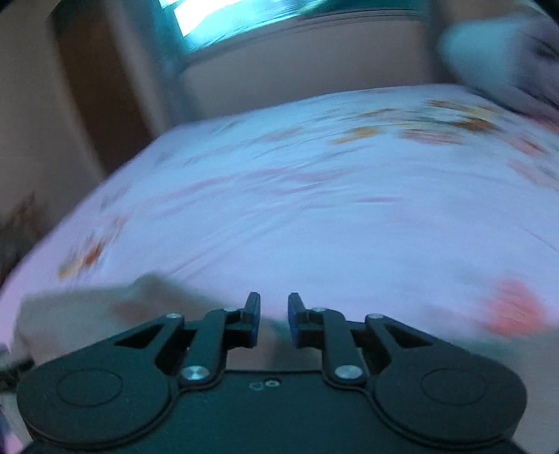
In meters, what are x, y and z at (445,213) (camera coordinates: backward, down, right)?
(-0.229, -0.024, 0.176)

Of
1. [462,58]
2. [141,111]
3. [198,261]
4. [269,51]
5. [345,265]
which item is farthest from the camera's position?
[141,111]

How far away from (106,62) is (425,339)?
2384 mm

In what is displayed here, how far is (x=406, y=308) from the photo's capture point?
0.168 m

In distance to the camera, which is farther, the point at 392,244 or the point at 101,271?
the point at 101,271

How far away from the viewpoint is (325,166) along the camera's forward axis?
0.386m

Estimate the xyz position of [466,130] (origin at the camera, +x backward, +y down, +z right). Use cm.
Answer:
(-38.2, -21.2, 37.7)

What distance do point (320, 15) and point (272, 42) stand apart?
13.75 inches

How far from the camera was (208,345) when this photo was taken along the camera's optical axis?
0.071 meters

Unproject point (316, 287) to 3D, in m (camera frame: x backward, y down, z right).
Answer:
(-0.212, 0.042, 0.033)

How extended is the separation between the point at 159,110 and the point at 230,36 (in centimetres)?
74.5

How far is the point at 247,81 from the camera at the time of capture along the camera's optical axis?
1418 mm

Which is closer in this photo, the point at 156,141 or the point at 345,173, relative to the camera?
the point at 345,173

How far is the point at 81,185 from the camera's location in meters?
1.930

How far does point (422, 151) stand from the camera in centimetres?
34.8

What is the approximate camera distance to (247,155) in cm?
52.5

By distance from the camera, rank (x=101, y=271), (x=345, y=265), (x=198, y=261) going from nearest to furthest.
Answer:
(x=345, y=265)
(x=198, y=261)
(x=101, y=271)

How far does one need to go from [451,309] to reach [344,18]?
1639 mm

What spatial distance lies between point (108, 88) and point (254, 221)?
216.4 cm

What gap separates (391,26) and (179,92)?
54.72 inches

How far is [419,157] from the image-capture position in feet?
1.096

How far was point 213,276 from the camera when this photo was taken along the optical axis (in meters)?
0.259
